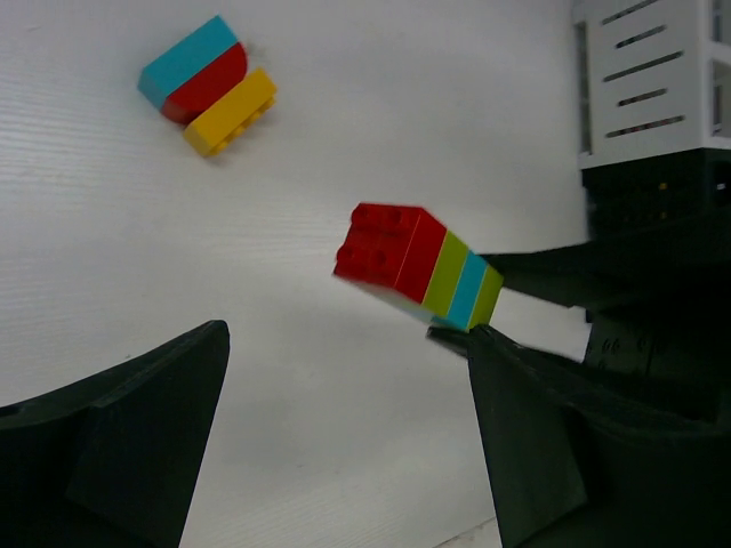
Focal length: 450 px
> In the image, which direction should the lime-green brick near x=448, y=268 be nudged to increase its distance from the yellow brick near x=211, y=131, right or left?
right
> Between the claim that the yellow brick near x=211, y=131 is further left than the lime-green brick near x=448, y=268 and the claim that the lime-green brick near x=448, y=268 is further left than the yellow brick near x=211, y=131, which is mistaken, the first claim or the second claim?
the second claim
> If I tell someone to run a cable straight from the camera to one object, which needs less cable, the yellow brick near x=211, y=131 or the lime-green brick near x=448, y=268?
the lime-green brick
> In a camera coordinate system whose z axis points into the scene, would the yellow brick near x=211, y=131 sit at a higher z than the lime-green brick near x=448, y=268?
yes
